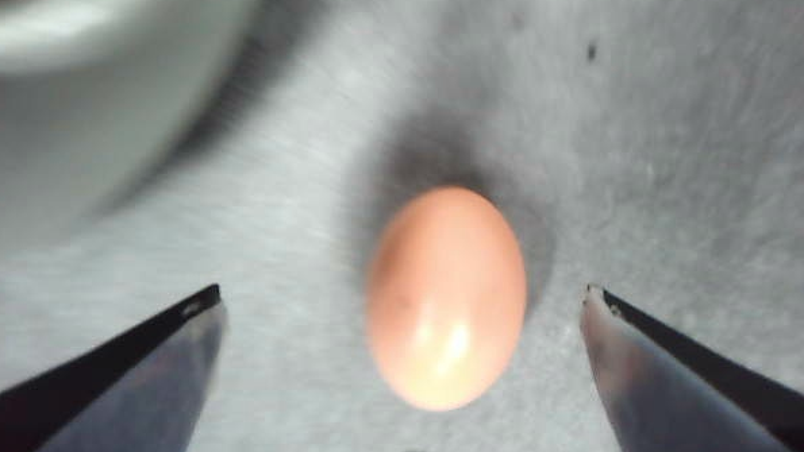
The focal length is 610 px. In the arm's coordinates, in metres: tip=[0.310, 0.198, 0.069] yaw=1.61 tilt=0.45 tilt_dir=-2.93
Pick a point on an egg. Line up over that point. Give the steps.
Egg: pixel (447, 296)
Going straight down, the gripper lands at: (411, 289)
Offset right in the picture ≈ 0.010 m
Offset up in the picture ≈ -0.001 m
Picture right, in the arm's axes = (cos(yaw), sin(yaw)) = (cos(1.61), sin(1.61)) = (-0.039, 0.999)
Picture up, in the arm's axes = (-sin(yaw), cos(yaw)) = (-0.999, -0.039)
Move = offset right × picture right + offset up × picture up = 0.010 × (-0.039, 0.999) + (-0.001) × (-0.999, -0.039) = (0.001, 0.010) m
Goal = tip + move = (0.310, 0.198) + (0.001, 0.010) = (0.311, 0.208) m
Distance to move = √(0.001² + 0.010²) = 0.010 m
Lined up before the move (within 0.02 m)? 0.010 < 0.02, so yes
